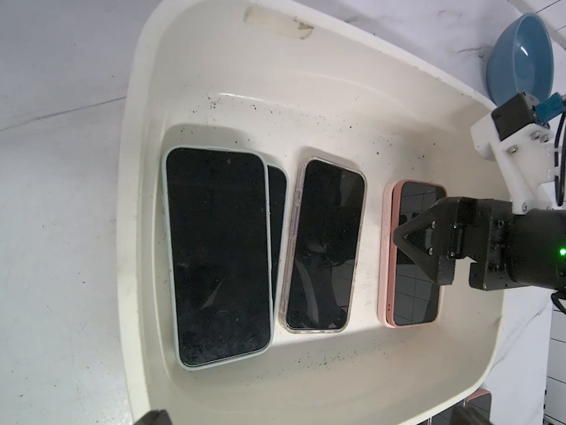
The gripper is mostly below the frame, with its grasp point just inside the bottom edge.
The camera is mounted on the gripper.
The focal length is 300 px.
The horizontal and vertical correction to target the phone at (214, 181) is 0.060m left and 0.033m up.
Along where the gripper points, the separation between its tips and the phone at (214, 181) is 0.150m.
